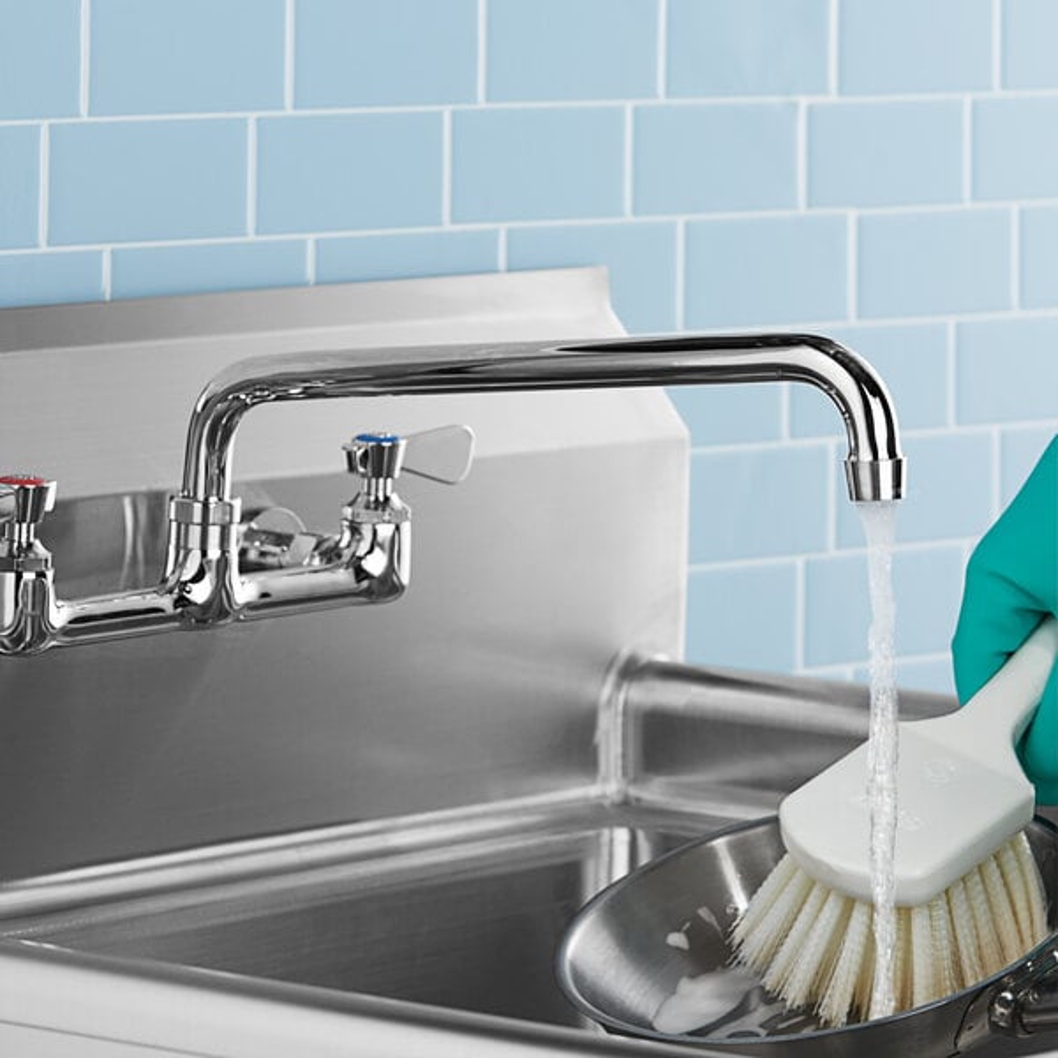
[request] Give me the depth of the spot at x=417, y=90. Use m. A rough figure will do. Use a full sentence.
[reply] The camera sees the spot at x=417, y=90 at a depth of 2.12m.
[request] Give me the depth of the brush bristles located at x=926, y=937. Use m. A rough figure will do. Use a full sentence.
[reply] The camera sees the brush bristles located at x=926, y=937 at a depth of 1.77m.
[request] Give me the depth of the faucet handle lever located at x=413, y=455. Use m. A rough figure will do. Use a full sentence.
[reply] The camera sees the faucet handle lever located at x=413, y=455 at a depth of 1.92m.
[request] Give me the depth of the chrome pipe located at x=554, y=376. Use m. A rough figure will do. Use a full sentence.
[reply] The camera sees the chrome pipe located at x=554, y=376 at a depth of 1.77m.
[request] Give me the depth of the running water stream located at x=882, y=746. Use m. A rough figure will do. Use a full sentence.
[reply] The camera sees the running water stream located at x=882, y=746 at a depth of 1.76m.
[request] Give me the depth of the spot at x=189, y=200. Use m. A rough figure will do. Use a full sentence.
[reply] The camera sees the spot at x=189, y=200 at a depth of 2.03m.
